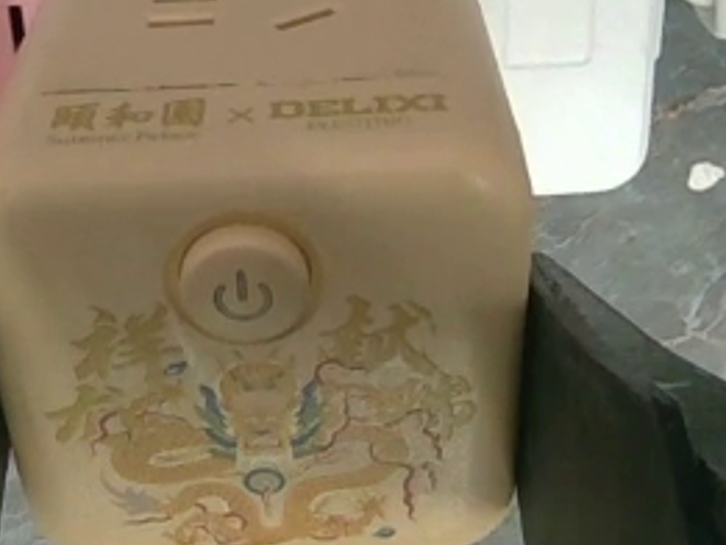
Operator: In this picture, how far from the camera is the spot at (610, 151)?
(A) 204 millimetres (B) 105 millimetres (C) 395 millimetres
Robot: A
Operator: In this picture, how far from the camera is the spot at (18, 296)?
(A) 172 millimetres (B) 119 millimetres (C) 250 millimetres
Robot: B
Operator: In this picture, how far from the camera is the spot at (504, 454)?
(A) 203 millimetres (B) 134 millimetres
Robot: B
